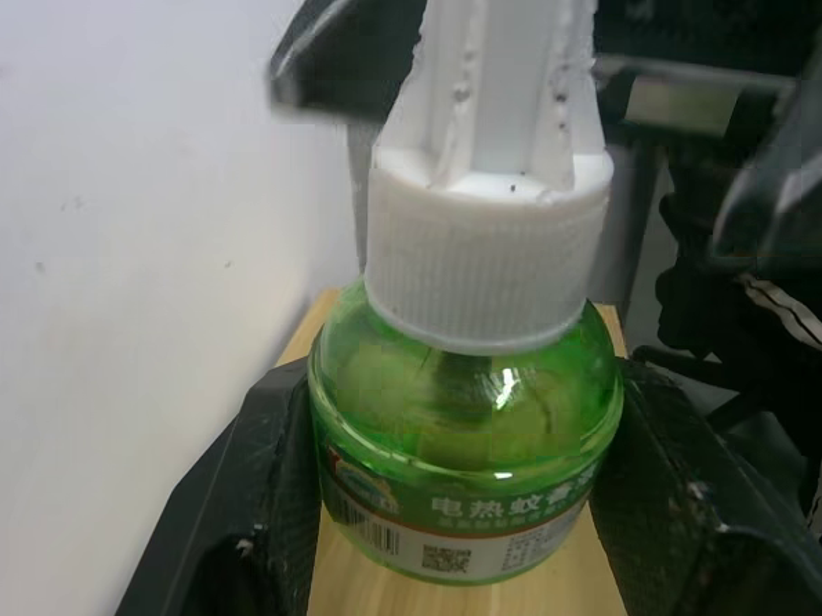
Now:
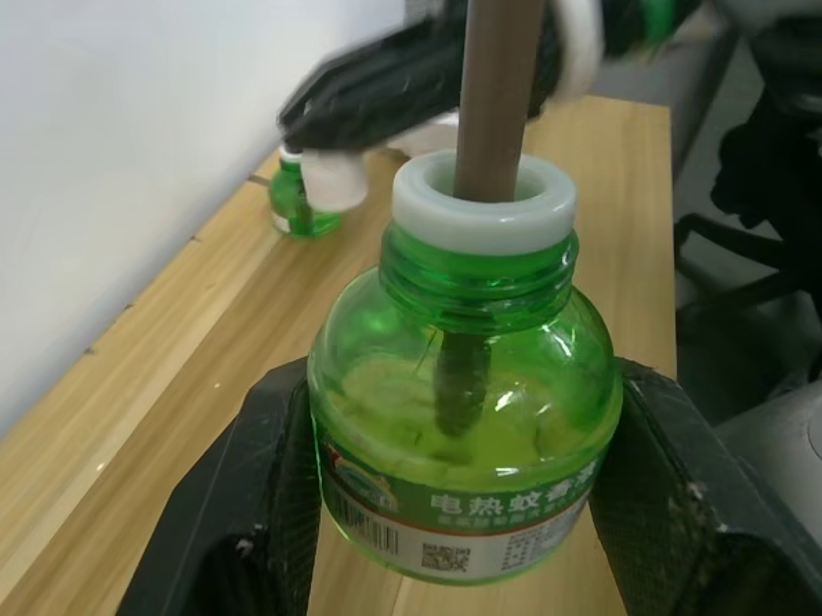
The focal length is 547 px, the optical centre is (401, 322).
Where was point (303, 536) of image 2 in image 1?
on the gripper
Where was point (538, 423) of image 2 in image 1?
moved
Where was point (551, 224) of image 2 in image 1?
moved
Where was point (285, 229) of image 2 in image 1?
hidden
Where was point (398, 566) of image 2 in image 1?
on the gripper
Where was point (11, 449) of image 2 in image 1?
out of view
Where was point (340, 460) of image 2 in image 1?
on the gripper
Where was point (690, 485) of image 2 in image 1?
on the gripper
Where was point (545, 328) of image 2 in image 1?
moved
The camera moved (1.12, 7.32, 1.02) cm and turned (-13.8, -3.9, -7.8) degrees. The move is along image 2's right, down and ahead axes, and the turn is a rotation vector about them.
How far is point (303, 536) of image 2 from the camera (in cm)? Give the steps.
Match in image 1: it moves with the camera, so can't triangulate
Estimated depth ≈ 7.1 cm
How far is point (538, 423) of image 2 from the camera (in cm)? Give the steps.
Match in image 1: it moved, so can't triangulate
Estimated depth ≈ 6.6 cm
